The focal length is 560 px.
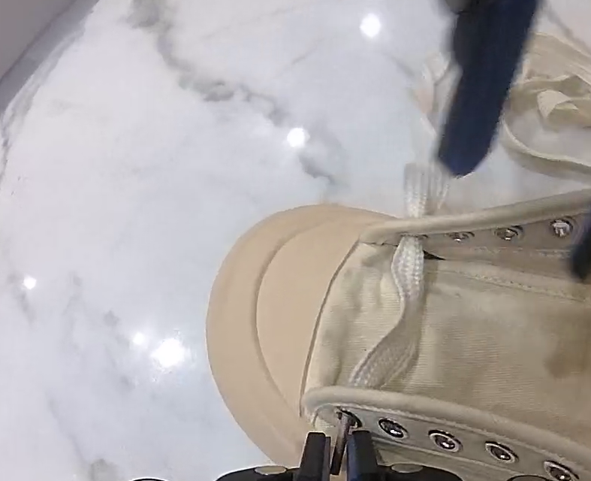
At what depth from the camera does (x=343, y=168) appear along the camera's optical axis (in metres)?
0.290

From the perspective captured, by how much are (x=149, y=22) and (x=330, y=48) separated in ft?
0.567

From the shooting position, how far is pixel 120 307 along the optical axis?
0.936 feet

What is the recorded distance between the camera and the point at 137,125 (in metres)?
0.357

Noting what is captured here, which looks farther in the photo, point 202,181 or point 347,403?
point 202,181

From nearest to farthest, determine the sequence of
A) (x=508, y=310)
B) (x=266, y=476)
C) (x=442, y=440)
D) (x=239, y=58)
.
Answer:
(x=266, y=476) < (x=442, y=440) < (x=508, y=310) < (x=239, y=58)

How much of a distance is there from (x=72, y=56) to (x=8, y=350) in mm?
264

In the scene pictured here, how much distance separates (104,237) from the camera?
0.314 meters

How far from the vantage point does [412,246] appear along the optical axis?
182 millimetres

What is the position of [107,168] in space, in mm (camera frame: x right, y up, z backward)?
(-120, 48, -344)

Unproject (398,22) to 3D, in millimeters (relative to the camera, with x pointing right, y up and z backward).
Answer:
(64, 143, -342)

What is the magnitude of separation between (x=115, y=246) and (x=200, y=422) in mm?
119

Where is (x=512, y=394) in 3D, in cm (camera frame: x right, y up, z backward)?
(7.0, -4.9, -16.8)

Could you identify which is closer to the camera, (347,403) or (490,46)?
(490,46)

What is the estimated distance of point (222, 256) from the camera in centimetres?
28.2

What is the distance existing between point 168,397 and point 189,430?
20mm

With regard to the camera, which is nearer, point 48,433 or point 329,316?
point 329,316

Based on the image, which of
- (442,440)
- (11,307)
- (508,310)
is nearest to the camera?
(442,440)

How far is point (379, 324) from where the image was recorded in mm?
180

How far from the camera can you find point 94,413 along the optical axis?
0.846 feet

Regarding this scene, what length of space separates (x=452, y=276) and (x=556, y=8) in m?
0.243

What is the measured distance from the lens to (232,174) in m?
0.309

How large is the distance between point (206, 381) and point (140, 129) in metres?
0.183
